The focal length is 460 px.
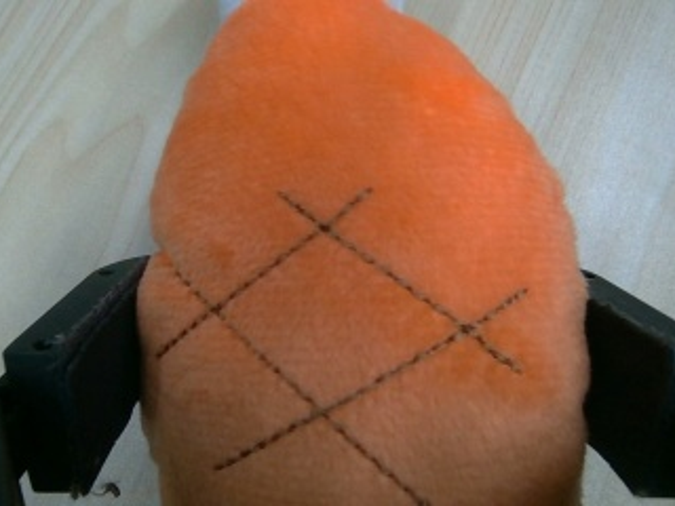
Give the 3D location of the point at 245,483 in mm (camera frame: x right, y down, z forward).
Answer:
(-13, 33, 63)

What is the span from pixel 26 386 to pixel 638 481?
90 mm

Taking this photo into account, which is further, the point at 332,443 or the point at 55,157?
the point at 55,157

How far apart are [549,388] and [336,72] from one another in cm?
5.5

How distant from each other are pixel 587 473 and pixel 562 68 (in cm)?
9.6

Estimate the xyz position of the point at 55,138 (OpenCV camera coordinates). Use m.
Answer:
(-0.079, -0.032, 0.121)

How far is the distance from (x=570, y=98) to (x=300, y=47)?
0.082m

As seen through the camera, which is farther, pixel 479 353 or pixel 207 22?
pixel 207 22

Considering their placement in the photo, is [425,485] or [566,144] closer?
[425,485]

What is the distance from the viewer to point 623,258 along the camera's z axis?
0.115 meters

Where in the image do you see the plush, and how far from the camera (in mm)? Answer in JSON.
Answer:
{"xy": [355, 262], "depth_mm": 65}

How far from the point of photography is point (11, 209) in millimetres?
118

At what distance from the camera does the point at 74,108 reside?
0.402 ft

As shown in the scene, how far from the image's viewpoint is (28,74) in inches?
4.90

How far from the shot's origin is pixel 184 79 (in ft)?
0.405

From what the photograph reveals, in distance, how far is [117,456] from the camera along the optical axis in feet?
0.319

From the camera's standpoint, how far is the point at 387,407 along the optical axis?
0.203ft

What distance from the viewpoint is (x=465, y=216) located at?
0.218 ft
